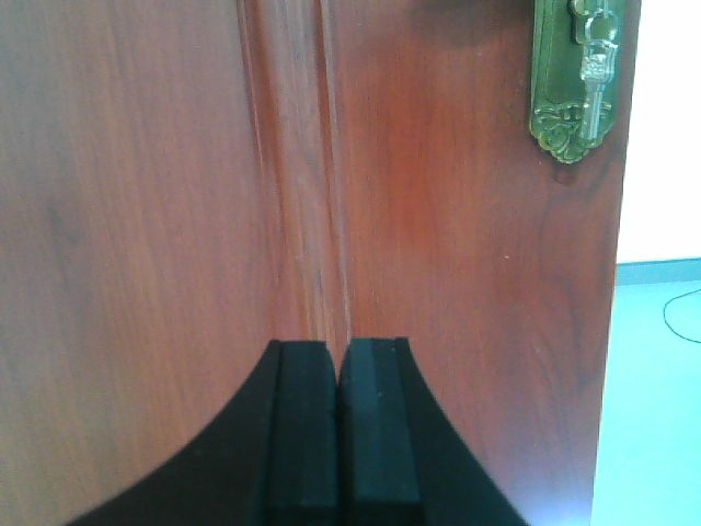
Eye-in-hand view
* **farther item, the spot at pixel (367, 391) vs the spot at pixel (161, 486):** The spot at pixel (367, 391).
* **farther item, the spot at pixel (417, 55) vs the spot at pixel (364, 387):** The spot at pixel (417, 55).
* **farther item, the spot at pixel (229, 449) vs the spot at pixel (532, 435):** The spot at pixel (532, 435).
* **3D distance between the spot at pixel (417, 55) and the spot at pixel (367, 391):** 31.5 cm.
* **d(the spot at pixel (500, 387), the spot at pixel (161, 486)):** 47.7 cm.
* **depth of the spot at pixel (500, 387):** 49.9 cm.
